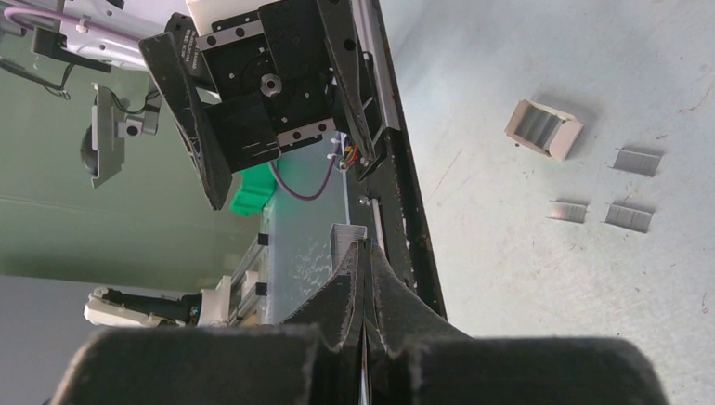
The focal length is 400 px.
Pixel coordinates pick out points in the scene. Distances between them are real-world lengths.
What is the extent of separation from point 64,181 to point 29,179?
0.371ft

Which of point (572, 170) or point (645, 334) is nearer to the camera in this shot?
point (645, 334)

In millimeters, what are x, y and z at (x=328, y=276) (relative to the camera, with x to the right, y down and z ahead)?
(-44, 112, 608)

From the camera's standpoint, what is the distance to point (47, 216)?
1632mm

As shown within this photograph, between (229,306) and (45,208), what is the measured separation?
3.448ft

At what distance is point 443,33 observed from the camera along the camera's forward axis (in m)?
0.467

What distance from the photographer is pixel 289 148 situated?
0.998ft

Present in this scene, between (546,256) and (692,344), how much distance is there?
0.100 meters

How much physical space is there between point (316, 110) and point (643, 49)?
0.740 ft

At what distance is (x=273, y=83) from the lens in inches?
11.52

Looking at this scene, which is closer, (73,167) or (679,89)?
(679,89)

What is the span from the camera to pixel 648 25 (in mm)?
253

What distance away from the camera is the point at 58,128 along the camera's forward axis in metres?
1.366

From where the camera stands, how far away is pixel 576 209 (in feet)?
0.898

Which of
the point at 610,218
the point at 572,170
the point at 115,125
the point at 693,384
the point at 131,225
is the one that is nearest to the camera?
the point at 693,384

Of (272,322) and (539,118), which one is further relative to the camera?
(272,322)

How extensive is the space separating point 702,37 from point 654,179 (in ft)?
0.280

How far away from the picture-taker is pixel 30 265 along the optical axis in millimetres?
1825

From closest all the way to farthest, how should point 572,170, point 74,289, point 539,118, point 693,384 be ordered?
point 693,384 → point 572,170 → point 539,118 → point 74,289

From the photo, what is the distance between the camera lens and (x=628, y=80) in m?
0.259

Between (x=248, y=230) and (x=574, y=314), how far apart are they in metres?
1.736

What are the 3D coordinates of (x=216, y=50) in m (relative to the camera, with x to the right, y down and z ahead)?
(-0.096, -0.104, 0.276)

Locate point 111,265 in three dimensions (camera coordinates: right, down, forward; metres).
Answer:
(-1.151, 0.294, 1.897)
